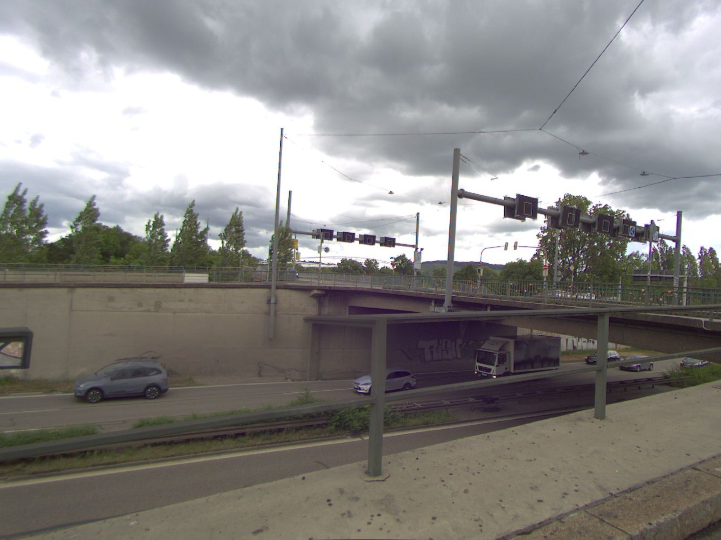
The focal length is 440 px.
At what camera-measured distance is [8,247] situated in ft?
116

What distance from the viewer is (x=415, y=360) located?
1626 inches

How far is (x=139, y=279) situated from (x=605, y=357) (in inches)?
1840

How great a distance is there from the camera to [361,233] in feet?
194

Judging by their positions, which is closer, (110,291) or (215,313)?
(110,291)

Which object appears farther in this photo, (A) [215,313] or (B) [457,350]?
(B) [457,350]

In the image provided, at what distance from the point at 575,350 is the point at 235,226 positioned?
41724 mm

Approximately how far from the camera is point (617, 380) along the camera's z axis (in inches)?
1286

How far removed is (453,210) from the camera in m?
24.3

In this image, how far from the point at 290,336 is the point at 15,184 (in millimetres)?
25227

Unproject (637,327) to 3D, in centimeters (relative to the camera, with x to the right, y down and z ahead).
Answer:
(1085, 216, 1712)

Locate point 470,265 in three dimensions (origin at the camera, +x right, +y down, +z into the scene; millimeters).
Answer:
(16940, -653, 67806)

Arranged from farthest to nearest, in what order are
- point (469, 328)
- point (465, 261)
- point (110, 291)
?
1. point (465, 261)
2. point (469, 328)
3. point (110, 291)

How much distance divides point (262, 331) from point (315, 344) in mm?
4625

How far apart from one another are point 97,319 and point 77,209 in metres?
13.8

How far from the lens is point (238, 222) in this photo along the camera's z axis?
44.6 metres

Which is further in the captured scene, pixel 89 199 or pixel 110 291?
pixel 89 199

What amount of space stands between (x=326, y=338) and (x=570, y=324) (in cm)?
2150

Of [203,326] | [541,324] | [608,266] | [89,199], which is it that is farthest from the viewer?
[608,266]

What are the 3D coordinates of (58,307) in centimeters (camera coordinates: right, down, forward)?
(-1887, 224, 2814)

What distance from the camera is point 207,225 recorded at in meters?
49.2

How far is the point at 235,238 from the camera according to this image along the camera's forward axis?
44.6 metres

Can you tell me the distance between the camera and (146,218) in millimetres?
41403
